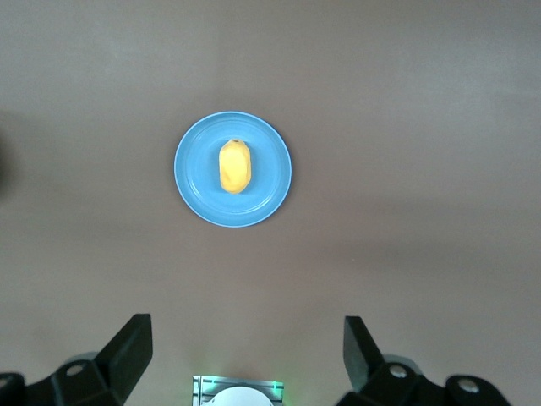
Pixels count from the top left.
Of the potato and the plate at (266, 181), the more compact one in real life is the potato.
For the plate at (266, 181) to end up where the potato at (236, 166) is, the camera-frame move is 5 cm left, 2 cm up and 5 cm back.
